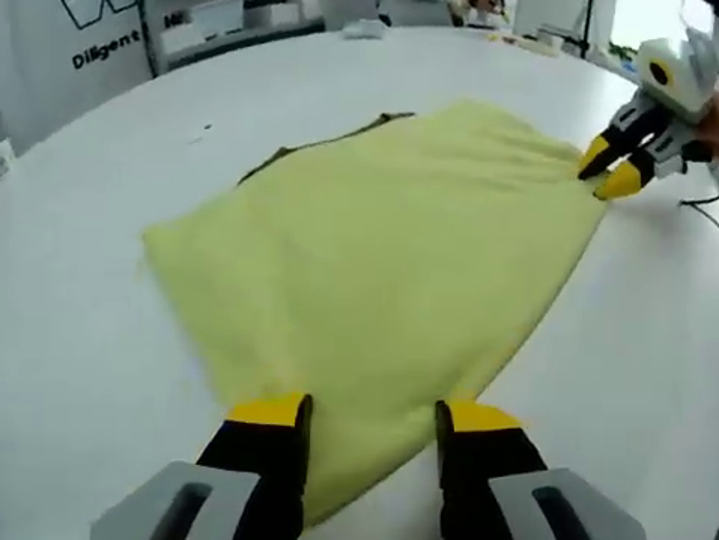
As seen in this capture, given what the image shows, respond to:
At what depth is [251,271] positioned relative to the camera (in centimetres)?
16.8

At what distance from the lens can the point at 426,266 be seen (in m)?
0.171

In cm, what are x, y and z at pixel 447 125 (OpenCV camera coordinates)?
(8.8, -14.5, 29.0)

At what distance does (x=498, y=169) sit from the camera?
24.1 centimetres

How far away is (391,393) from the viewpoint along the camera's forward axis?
12.6 centimetres

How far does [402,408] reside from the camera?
4.81 inches

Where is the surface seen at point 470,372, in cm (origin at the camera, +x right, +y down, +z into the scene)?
(4.9, 4.6, 13.3)

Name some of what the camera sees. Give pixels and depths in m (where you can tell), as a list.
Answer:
- white desk (72, 336)
- yellow garment (381, 253): 0.177 m

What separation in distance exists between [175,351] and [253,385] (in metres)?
0.050

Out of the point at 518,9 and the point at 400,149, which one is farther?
the point at 518,9

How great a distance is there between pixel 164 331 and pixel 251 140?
20.9 centimetres

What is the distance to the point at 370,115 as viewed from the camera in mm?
317

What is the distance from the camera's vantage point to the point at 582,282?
165 mm

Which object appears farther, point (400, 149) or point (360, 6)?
point (360, 6)

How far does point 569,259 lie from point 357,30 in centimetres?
88.0

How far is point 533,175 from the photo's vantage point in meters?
0.238

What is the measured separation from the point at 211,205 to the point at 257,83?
0.335 meters

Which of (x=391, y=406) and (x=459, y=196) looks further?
(x=459, y=196)
